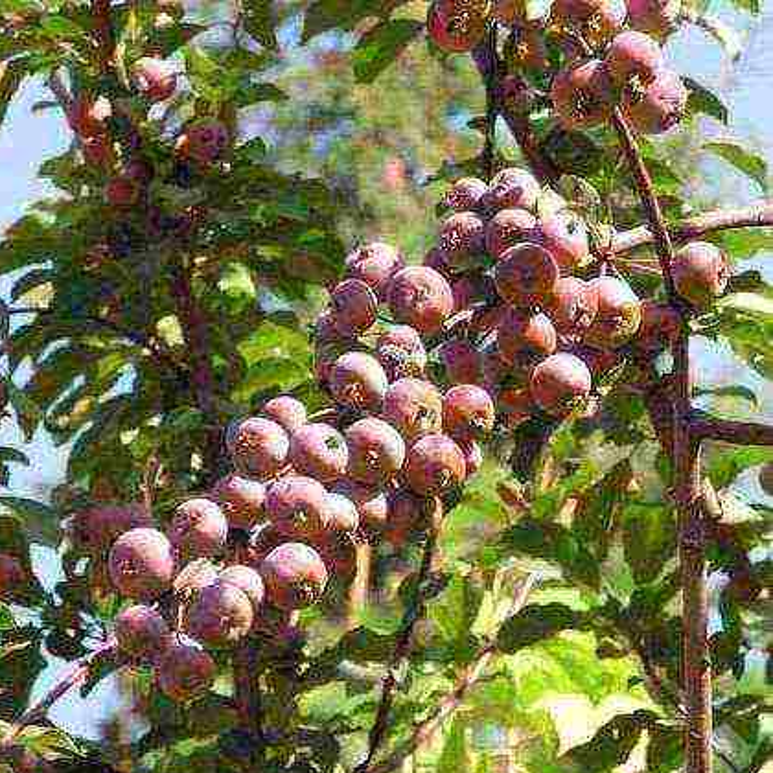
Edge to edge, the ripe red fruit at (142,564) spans 3 cm.
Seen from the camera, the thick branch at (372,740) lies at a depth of 184 cm.
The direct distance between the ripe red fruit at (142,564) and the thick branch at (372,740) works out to 46 cm.
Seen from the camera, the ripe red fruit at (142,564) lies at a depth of 141 cm.
